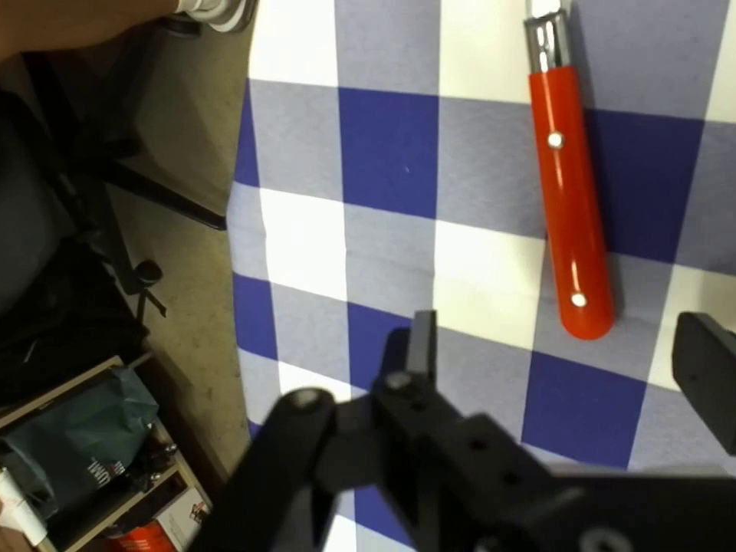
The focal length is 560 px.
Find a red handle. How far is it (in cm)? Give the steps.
Pixel: (573, 207)
Edge pixels: (551, 70), (590, 338)
Span in pixels = sqrt((590 - 551)^2 + (338 - 70)^2) = 271 px
Real span: about 8.4 cm
Distance from the camera = focal length * real span / span in pixels = 560 * 8.4 / 271 = 17.4 cm
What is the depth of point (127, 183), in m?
1.261
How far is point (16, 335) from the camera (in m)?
1.297
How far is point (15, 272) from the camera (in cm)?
91.8
